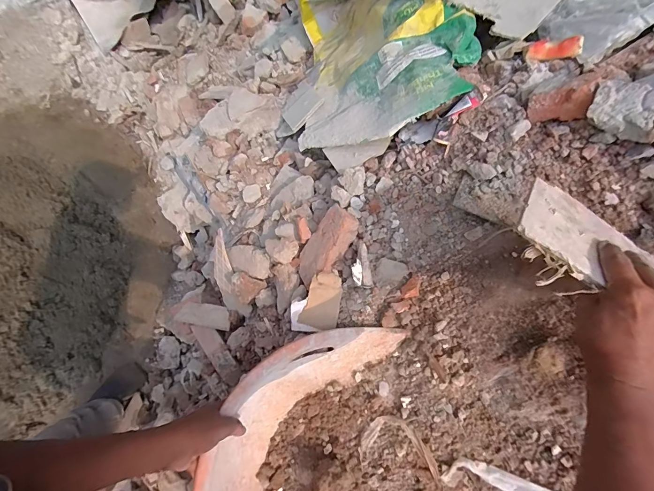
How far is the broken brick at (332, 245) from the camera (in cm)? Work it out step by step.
Opposite edges: (351, 214), (305, 286)
Real size ≈ 15.9 cm
Size in pixels = √((351 − 305)² + (286 − 214)²) = 85 px
Focal length ≈ 340 px
Distance from the camera = focal length × real size / size in pixels = 340 × 15.9 / 85 = 63.6 cm
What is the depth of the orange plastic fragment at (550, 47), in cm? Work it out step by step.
Opposite edges: (525, 52), (583, 45)
Real size ≈ 9.4 cm
Size in pixels = √((583 − 525)² + (52 − 45)²) = 58 px
Distance from the camera = focal length × real size / size in pixels = 340 × 9.4 / 58 = 55.1 cm
